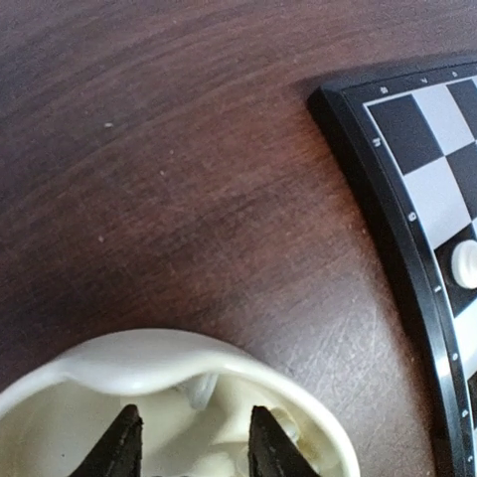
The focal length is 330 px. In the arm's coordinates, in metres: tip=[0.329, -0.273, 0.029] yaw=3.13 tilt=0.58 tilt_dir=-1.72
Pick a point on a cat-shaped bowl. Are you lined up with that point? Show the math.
Cat-shaped bowl: at (191, 421)
Where the gripper would land: (193, 409)
Offset right in the image ≈ -0.001 m
Offset up in the image ≈ -0.005 m
Image right, in the arm's axes = (cos(yaw), sin(yaw)) = (cos(3.13), sin(3.13)) = (-1.000, 0.012)
Image up, in the arm's axes = (-sin(yaw), cos(yaw)) = (-0.012, -1.000)
Move = offset right × image right + offset up × image up = -0.001 × (-1.000, 0.012) + (-0.005) × (-0.012, -1.000) = (0.001, 0.005) m
New position = tip + move = (0.329, -0.273) + (0.001, 0.005) = (0.330, -0.268) m
Distance to move = √(0.001² + 0.005²) = 0.005 m
Lined up (within 0.02 m)? 0.005 < 0.02, so yes
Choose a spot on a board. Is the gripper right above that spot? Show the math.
Board: at (412, 129)
Where the gripper would land: (193, 409)
Offset right in the image ≈ 0.092 m
Offset up in the image ≈ 0.106 m
Image right, in the arm's axes = (cos(yaw), sin(yaw)) = (cos(3.13), sin(3.13)) = (-1.000, 0.012)
Image up, in the arm's axes = (-sin(yaw), cos(yaw)) = (-0.012, -1.000)
Move = offset right × image right + offset up × image up = 0.092 × (-1.000, 0.012) + 0.106 × (-0.012, -1.000) = (-0.093, -0.105) m
New position = tip + move = (0.329, -0.273) + (-0.093, -0.105) = (0.236, -0.378) m
Distance to move = √((-0.093)² + (-0.105)²) = 0.140 m
Lined up (within 0.02 m)? 0.140 ≥ 0.02, so no
